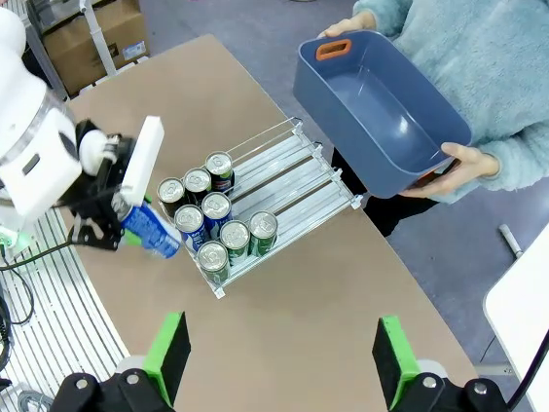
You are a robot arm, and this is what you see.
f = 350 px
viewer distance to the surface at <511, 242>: 178.2 centimeters.
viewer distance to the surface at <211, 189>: 70.1 centimeters.
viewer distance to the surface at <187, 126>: 83.4 centimeters.
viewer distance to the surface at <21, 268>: 78.0 centimeters.
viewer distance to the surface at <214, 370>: 62.8 centimeters.
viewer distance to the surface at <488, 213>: 188.3 centimeters.
